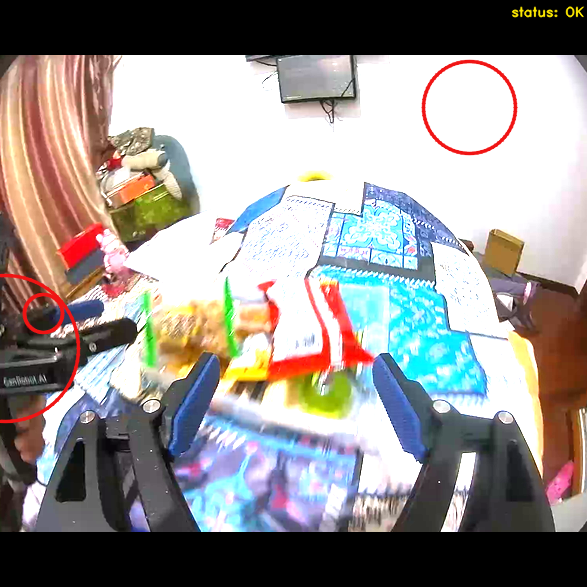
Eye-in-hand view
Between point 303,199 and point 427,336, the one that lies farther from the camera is point 303,199.
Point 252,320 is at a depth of 25.4 centimeters.
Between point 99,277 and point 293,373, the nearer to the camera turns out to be point 293,373.
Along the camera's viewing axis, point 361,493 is 15.5 centimeters out.
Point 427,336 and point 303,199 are 40.5 centimeters apart.
